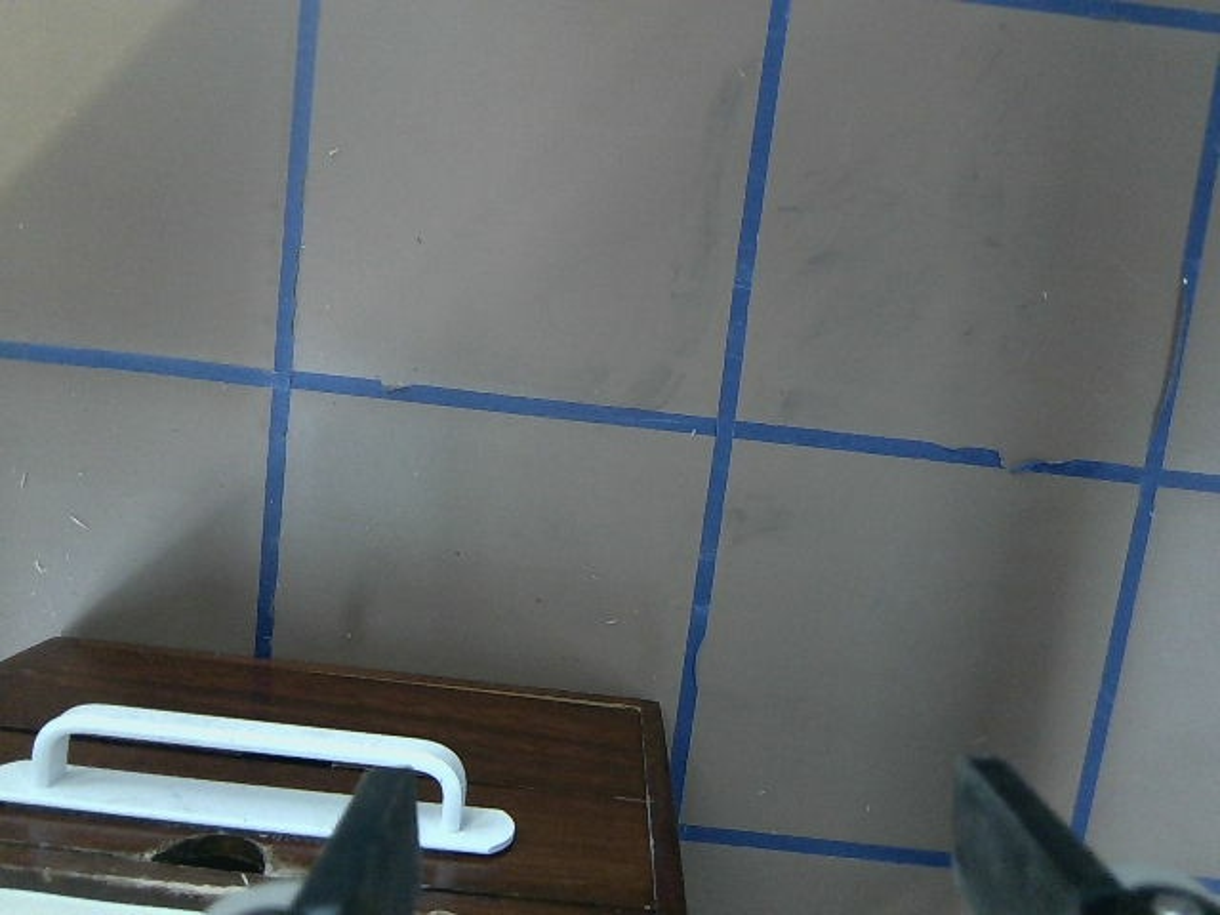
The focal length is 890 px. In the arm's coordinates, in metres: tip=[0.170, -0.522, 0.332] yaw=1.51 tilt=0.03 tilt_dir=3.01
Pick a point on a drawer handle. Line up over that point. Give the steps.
Drawer handle: pixel (40, 780)
Going straight down, the gripper lands at: (639, 521)
Error right in the image ≈ -0.233 m
Error up in the image ≈ -0.071 m
Image right, in the arm's axes = (cos(yaw), sin(yaw)) = (cos(1.51), sin(1.51)) = (0.061, 0.998)
Image up, in the arm's axes = (-sin(yaw), cos(yaw)) = (-0.998, 0.061)
Move = error right · image right + error up · image up = -0.233 · (0.061, 0.998) + (-0.071) · (-0.998, 0.061) = (0.057, -0.237) m
Target = tip + move = (0.170, -0.522) + (0.057, -0.237) = (0.227, -0.759) m
Length of the move = √(0.057² + (-0.237)²) = 0.244 m
Lined up already (within 0.02 m)? 0.244 ≥ 0.02, so no
